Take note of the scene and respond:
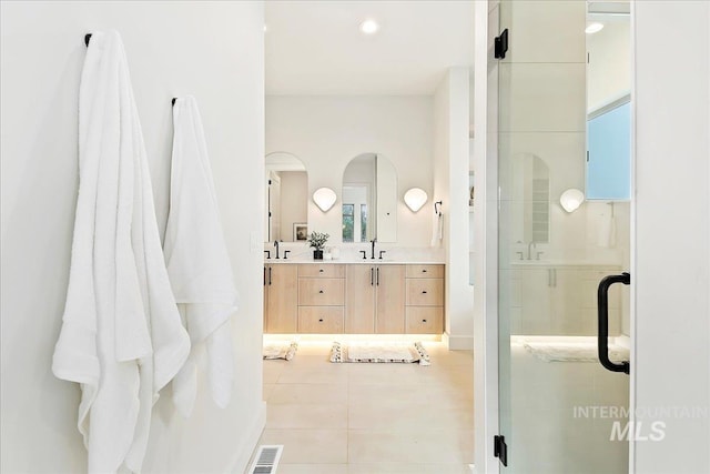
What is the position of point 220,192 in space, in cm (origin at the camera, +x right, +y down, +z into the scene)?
(-57, -19, 168)

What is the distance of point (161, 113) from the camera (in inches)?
47.7

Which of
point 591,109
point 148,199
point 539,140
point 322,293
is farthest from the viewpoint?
point 322,293

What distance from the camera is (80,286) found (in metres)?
0.75

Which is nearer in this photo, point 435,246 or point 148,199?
point 148,199

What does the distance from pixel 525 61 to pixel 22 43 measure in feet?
4.96

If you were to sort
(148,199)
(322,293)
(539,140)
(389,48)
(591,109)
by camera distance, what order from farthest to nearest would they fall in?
1. (322,293)
2. (389,48)
3. (539,140)
4. (591,109)
5. (148,199)

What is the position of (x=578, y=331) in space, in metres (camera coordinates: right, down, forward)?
(0.71, 0.30, 1.27)

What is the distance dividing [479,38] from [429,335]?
10.9ft

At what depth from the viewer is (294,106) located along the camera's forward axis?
4926mm

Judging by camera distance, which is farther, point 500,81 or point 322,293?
point 322,293

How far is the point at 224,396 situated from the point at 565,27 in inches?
63.1

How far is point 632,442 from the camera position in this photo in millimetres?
750

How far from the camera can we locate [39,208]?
737 millimetres

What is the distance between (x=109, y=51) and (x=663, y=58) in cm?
105

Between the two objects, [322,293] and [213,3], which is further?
[322,293]

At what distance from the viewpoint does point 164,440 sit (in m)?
1.22

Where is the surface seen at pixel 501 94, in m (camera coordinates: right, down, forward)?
(0.61, -0.59, 1.67)

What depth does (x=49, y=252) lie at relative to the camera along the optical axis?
2.51 ft

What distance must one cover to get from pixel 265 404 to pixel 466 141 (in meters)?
3.13

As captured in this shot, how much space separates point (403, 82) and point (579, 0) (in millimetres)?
3433

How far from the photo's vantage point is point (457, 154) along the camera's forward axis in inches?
163

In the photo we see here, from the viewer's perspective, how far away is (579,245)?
124 centimetres
